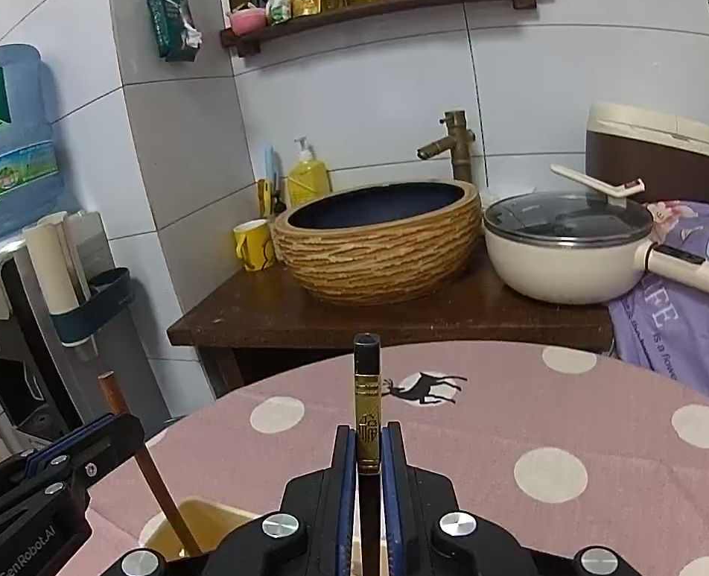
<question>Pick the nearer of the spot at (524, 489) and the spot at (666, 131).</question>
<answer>Closer: the spot at (524, 489)</answer>
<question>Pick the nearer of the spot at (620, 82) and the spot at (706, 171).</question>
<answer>Closer: the spot at (706, 171)</answer>
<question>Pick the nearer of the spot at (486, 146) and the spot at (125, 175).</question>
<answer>Closer: the spot at (125, 175)</answer>
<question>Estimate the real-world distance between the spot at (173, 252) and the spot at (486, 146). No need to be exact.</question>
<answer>Around 72 centimetres.</answer>
